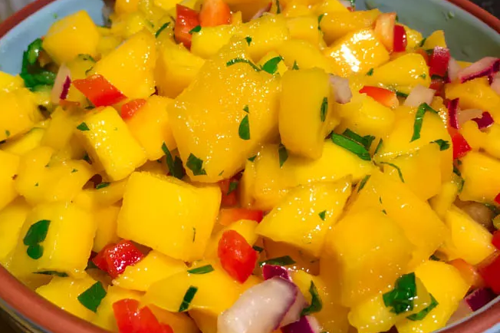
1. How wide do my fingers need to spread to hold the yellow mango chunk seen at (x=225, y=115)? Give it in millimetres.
Around 24 mm.
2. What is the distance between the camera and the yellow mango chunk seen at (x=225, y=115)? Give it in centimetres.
Around 23.4 cm.
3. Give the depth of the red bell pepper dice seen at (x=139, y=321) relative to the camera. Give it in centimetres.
Around 21.9 cm.
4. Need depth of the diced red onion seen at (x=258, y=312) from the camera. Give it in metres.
Around 0.214 m.
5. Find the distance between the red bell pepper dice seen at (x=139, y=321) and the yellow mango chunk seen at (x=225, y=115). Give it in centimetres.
Around 5.3 cm.
